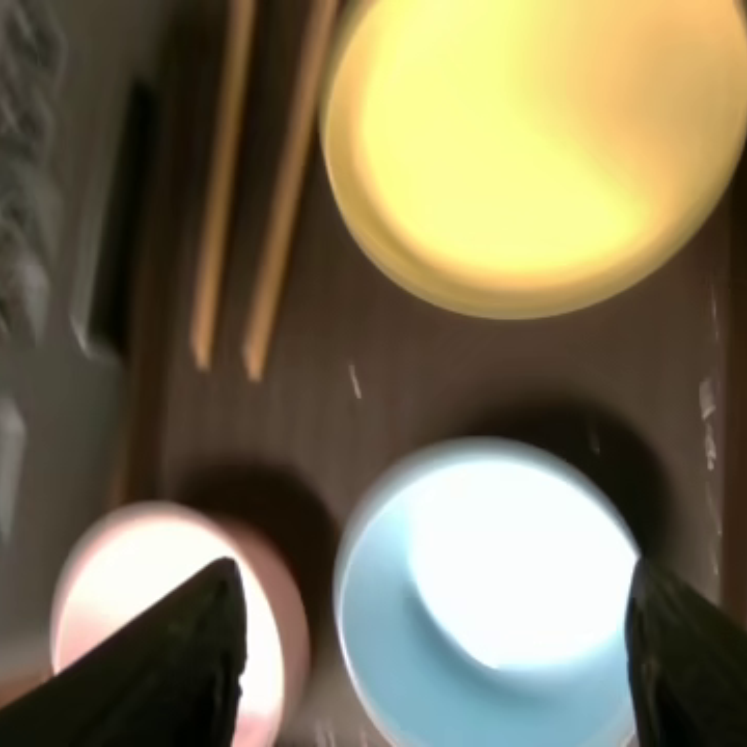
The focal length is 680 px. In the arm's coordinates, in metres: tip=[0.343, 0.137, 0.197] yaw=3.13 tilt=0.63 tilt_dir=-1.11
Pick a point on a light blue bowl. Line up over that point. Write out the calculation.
Light blue bowl: pixel (486, 582)
Going straight down, the gripper lands at: (573, 514)
Offset right in the image ≈ -0.040 m
Offset up in the image ≈ -0.031 m
Image right, in the arm's axes = (cos(yaw), sin(yaw)) = (cos(3.13), sin(3.13)) = (-1.000, 0.012)
Image up, in the arm's axes = (-sin(yaw), cos(yaw)) = (-0.012, -1.000)
Move = offset right × image right + offset up × image up = -0.040 × (-1.000, 0.012) + (-0.031) × (-0.012, -1.000) = (0.040, 0.031) m
New position = tip + move = (0.343, 0.137) + (0.040, 0.031) = (0.383, 0.168) m
Length of the move = √(0.040² + 0.031²) = 0.051 m
Lined up to begin with (within 0.02 m)? 0.051 ≥ 0.02, so no
